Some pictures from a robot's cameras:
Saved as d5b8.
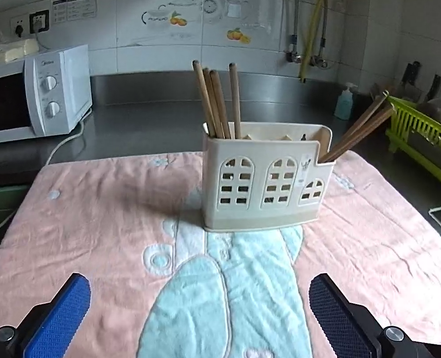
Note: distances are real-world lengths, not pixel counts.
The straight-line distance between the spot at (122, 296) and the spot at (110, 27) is 38.1 inches.
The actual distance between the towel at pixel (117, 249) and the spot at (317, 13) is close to 45.2 inches.
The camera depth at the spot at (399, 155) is 31.4 inches.
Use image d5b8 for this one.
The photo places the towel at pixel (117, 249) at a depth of 13.3 inches.
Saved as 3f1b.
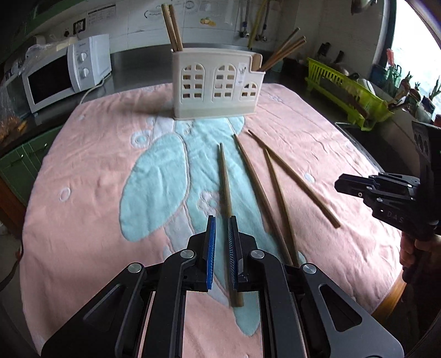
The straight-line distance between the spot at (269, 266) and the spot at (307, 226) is 6.6 inches.
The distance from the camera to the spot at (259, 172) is 10.1 inches.
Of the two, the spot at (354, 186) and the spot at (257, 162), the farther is the spot at (257, 162).
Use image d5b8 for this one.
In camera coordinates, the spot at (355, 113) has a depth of 42.0 inches.
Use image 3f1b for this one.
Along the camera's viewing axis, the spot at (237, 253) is 3.1 inches out.
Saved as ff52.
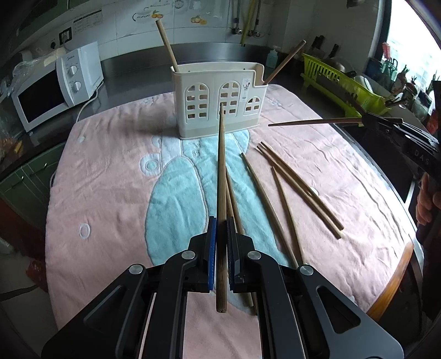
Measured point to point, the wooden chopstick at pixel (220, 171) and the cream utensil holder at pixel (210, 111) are 7.7 inches apart.
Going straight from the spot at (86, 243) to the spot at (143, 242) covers 4.1 inches.
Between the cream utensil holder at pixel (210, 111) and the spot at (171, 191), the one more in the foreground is the spot at (171, 191).
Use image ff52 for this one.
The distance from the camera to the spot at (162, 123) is 14.7 inches.
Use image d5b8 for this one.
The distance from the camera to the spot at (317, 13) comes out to 37.3 inches.
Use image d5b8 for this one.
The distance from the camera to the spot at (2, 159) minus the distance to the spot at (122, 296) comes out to 11.8 inches.
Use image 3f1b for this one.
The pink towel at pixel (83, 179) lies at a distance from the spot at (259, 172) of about 11.1 inches.
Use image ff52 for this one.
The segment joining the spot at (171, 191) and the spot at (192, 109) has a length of 6.0 inches.
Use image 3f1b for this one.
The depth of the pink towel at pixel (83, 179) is 8.0 inches.
